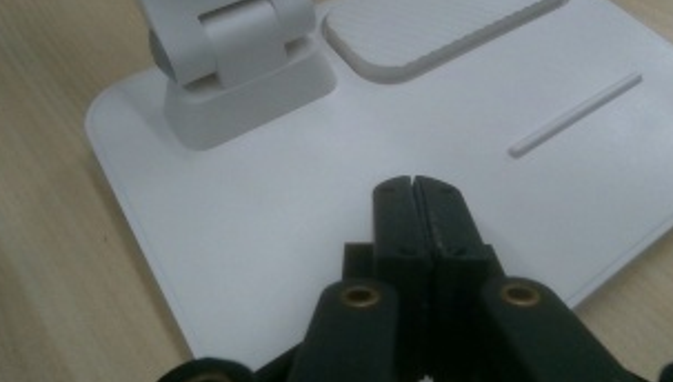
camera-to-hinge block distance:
11.9cm
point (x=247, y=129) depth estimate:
13.5cm
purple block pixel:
not visible
